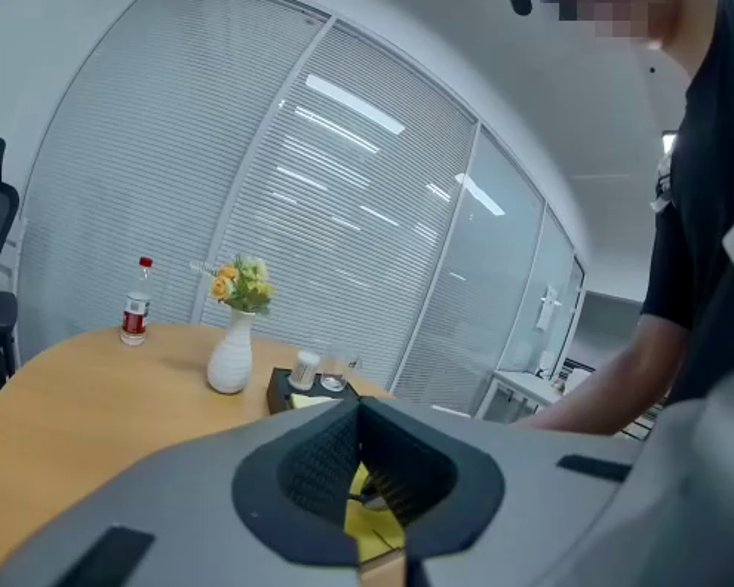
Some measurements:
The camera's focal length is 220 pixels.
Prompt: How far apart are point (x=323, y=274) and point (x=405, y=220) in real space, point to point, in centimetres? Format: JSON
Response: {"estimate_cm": 51.7}

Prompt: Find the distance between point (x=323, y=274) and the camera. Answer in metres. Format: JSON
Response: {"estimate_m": 1.011}

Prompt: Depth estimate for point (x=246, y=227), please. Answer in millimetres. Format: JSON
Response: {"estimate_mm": 824}

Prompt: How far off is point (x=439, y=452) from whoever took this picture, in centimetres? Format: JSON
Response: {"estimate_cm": 5.8}

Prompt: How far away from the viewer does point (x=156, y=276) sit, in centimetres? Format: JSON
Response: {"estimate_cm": 69.7}

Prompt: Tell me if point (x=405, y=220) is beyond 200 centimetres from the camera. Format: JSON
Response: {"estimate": false}

